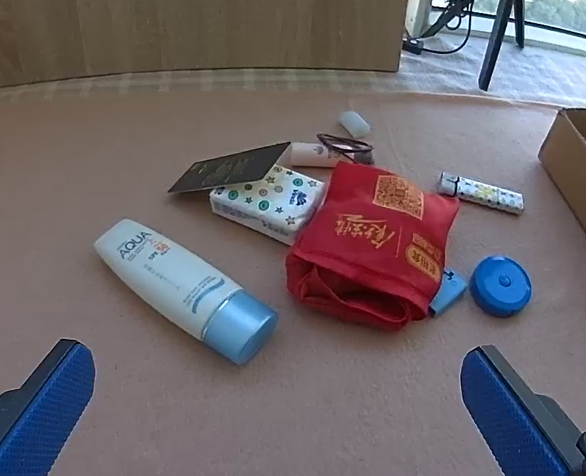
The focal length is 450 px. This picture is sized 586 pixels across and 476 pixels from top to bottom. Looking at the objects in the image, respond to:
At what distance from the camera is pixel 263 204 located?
329mm

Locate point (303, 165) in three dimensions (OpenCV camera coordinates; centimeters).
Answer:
(0.9, -6.4, 39.0)

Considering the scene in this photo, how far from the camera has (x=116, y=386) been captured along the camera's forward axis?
0.862 ft

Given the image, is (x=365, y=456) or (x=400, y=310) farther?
(x=400, y=310)

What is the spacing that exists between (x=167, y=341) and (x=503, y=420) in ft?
0.792

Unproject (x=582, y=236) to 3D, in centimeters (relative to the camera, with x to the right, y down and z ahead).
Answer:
(27.6, 0.2, 36.1)

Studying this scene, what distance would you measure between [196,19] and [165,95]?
0.315 feet

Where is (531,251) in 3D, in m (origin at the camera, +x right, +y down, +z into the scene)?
(0.207, 0.014, 0.348)

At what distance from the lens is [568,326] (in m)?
0.304

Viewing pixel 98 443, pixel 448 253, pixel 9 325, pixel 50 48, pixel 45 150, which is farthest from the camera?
pixel 50 48

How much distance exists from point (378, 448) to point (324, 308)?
0.099m

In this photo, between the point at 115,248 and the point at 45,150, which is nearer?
the point at 115,248

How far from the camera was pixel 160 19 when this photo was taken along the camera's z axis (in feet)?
1.462

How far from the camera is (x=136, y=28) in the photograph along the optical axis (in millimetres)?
448

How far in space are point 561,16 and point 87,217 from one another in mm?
800

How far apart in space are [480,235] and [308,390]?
0.197 m

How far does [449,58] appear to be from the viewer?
550 millimetres

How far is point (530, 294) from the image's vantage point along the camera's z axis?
30.8 centimetres

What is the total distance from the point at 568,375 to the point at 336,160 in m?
0.264

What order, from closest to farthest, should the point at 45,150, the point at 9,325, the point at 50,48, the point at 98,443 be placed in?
the point at 98,443, the point at 9,325, the point at 45,150, the point at 50,48

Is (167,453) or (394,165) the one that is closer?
(167,453)

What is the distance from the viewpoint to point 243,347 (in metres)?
0.261

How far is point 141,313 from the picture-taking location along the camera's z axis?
0.974 feet
